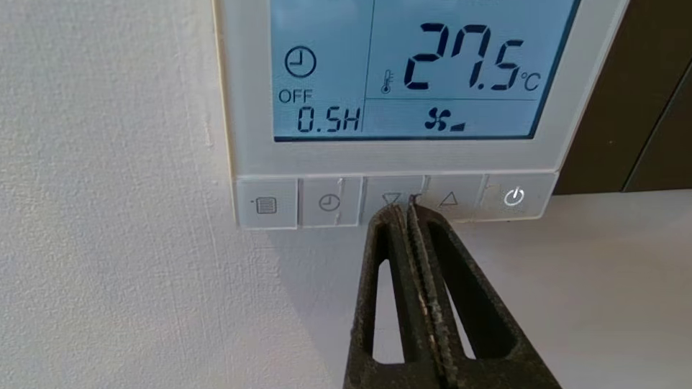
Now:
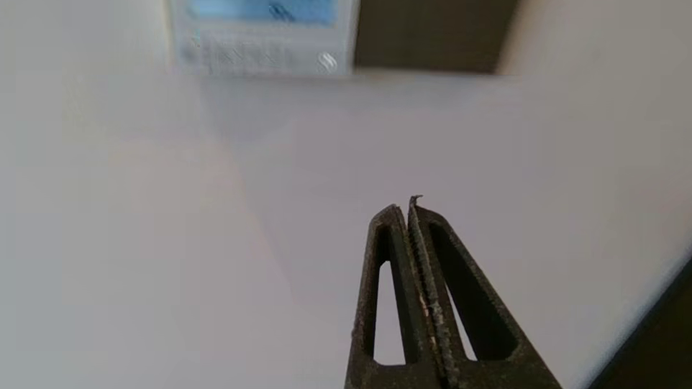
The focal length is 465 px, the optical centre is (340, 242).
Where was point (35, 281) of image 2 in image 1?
out of view
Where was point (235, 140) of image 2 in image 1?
[325, 312]
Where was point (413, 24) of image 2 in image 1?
[666, 124]
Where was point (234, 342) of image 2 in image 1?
out of view
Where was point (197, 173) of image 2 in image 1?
[260, 361]
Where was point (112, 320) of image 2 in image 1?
out of view
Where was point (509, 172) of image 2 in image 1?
out of view
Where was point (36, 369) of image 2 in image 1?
out of view
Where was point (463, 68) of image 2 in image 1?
out of view
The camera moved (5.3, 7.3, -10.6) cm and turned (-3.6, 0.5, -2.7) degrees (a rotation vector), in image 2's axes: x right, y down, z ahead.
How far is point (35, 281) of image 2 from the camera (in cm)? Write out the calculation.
Same point in image 1: out of view, so can't triangulate
Estimated depth ≈ 30.4 cm
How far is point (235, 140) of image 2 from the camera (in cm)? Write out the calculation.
Same point in image 1: (325, 312)
Lens distortion: small
With the camera's turn undone = (325, 312) rotated by (3.6, -0.5, 2.7) degrees = (318, 282)
Parallax in y = 282 − 140 = 142 px
Pixels from centre = 282 − 242 = 40 px
Depth = (focal length × move down − pixels from centre × move ahead) / parallax = (465 × 7.3 − 40 × (-10.6)) / 142 = (3394.5 − (-424)) / 142 = 3818.5 / 142 = 26.9 cm
